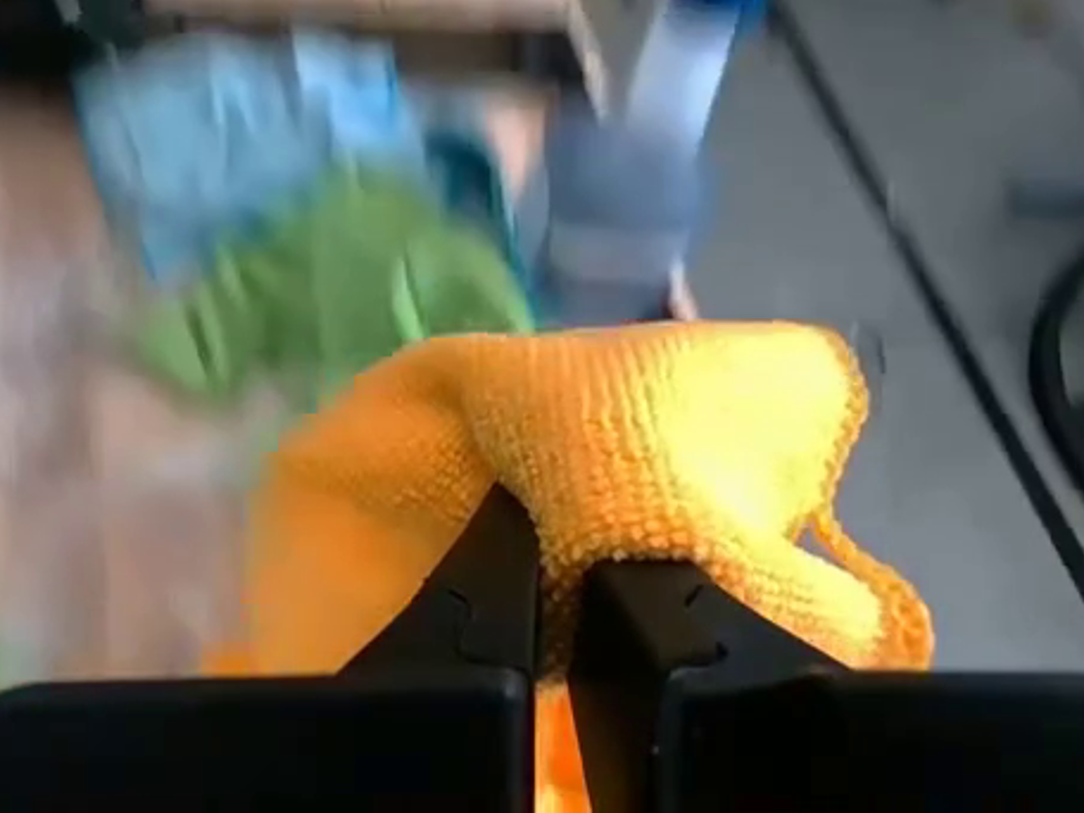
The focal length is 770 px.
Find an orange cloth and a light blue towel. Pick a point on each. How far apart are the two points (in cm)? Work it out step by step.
Orange cloth: at (666, 431), depth ≈ 9.4 cm
Light blue towel: at (227, 115), depth ≈ 47.5 cm
Difference in the image plane ≈ 25.0 cm
Depth difference = 47.5 - 9.4 = 38.1 cm
Total distance = sqrt(difference in the image plane^2 + depth difference^2) = sqrt(25.0^2 + 38.1^2) = 45.6 cm
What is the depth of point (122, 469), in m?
0.39
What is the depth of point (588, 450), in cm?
9.1
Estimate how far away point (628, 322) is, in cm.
45.4
